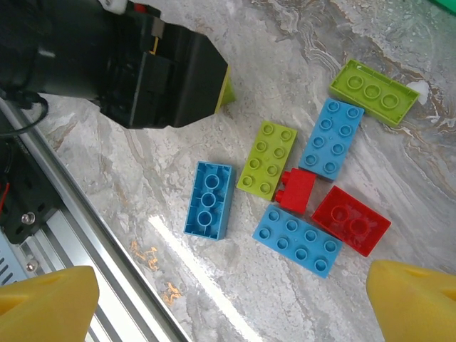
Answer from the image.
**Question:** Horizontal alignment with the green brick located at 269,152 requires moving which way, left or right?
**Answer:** Right.

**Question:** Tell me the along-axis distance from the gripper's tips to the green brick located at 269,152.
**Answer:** Approx. 15.1 cm.

